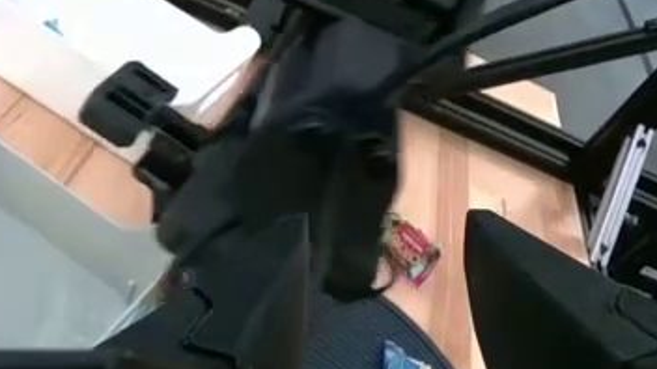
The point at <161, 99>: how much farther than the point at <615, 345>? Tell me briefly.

9.9 inches.

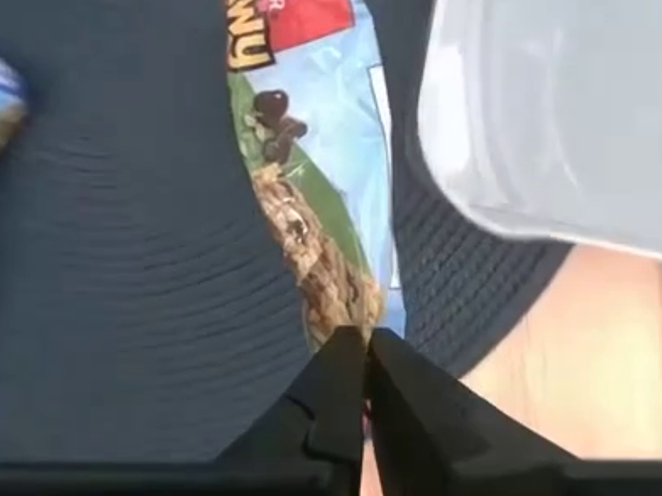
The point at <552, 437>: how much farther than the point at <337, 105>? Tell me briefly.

3.5 inches.

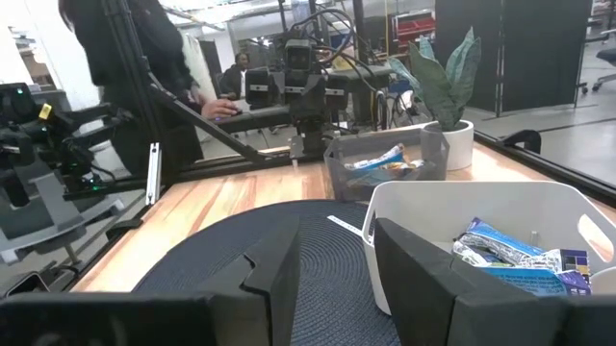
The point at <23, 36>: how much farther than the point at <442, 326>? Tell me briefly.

131.2 inches.

